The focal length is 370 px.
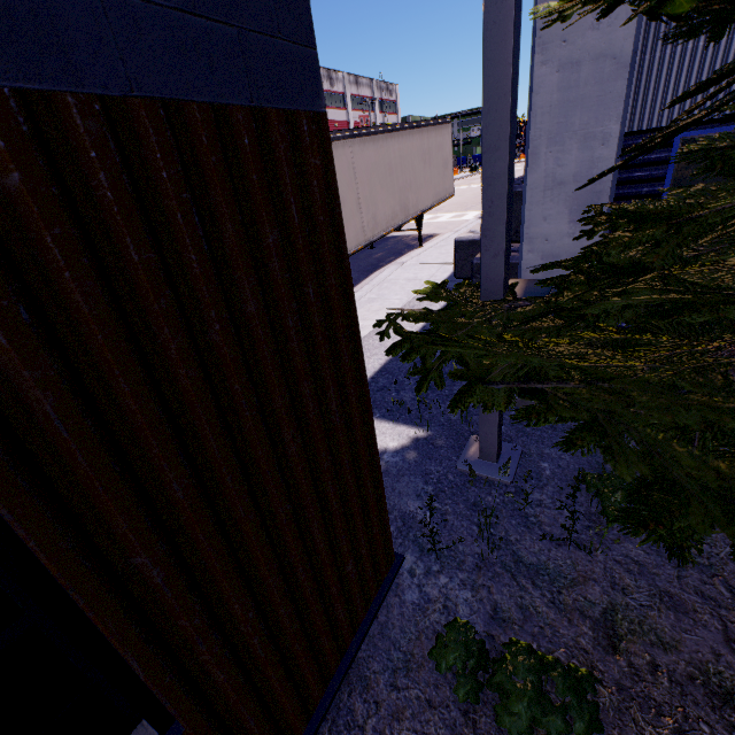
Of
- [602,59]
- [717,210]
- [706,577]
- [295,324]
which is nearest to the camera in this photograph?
[295,324]

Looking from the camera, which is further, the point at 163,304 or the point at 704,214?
the point at 704,214

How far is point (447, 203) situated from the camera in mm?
27234

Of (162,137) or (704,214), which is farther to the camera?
(704,214)

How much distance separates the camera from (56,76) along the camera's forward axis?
800 millimetres

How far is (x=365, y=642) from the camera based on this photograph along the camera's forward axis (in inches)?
98.0

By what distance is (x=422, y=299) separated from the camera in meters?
3.01

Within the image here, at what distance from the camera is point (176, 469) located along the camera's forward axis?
1172 millimetres

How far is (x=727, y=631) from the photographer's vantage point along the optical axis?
7.36 ft

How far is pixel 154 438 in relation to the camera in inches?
43.2

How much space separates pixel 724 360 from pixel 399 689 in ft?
8.19

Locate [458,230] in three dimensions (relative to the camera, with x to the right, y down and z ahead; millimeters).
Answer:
(3661, -5502, 14734)

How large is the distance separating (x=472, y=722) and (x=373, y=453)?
5.17ft

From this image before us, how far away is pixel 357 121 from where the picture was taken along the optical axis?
54.2 metres

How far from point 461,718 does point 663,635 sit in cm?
136

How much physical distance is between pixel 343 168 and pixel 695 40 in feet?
22.7

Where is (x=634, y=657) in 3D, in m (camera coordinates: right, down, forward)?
(1.62, 1.76, 2.22)

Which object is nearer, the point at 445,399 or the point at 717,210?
the point at 717,210

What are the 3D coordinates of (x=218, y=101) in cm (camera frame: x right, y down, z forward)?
(-46, -82, 113)

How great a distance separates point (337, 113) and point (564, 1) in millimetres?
57146

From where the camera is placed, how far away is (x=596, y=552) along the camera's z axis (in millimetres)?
2744

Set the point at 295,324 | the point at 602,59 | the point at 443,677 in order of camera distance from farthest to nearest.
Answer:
the point at 602,59
the point at 443,677
the point at 295,324

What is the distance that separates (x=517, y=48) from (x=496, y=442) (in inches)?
114
